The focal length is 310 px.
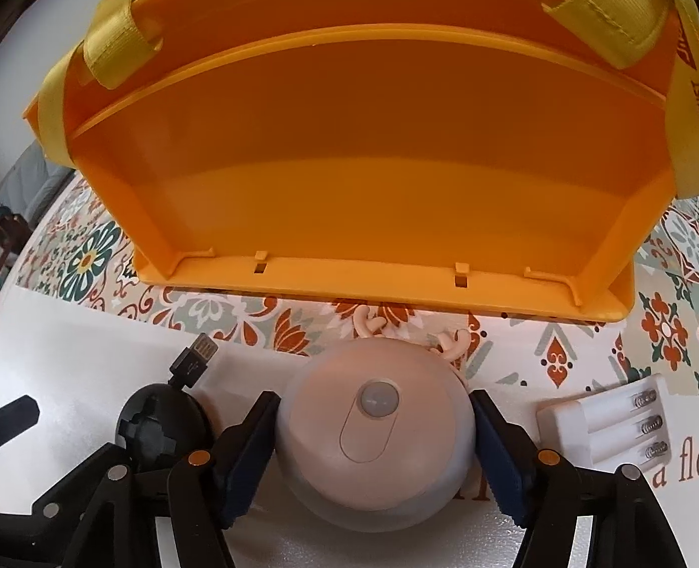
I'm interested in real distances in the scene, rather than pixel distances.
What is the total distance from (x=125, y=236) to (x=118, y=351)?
0.121 m

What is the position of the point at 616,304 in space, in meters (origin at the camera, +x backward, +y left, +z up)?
(-0.110, -0.131, -0.006)

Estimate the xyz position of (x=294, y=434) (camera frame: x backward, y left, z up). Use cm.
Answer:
(-9.0, 1.9, -4.8)

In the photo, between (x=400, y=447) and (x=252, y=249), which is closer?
(x=400, y=447)

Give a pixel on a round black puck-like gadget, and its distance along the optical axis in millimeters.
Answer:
[161, 429], 100 millimeters

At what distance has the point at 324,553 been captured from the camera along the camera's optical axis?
0.283ft

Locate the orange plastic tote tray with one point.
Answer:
(369, 171)

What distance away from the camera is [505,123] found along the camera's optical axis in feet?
0.232

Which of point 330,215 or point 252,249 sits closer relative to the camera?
point 330,215

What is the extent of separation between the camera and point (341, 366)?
0.101 meters

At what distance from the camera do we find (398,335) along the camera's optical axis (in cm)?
13.7

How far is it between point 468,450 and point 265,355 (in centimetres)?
9.8

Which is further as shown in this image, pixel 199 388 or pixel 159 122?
pixel 199 388

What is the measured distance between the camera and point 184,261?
160 millimetres

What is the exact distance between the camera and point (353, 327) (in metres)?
0.142

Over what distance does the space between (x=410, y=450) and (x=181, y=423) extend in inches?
3.52

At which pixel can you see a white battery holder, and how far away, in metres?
(615, 426), 0.087 metres

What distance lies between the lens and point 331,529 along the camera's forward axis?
0.092 metres

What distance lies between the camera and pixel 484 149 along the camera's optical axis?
0.081 metres

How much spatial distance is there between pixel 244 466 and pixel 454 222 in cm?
11.0
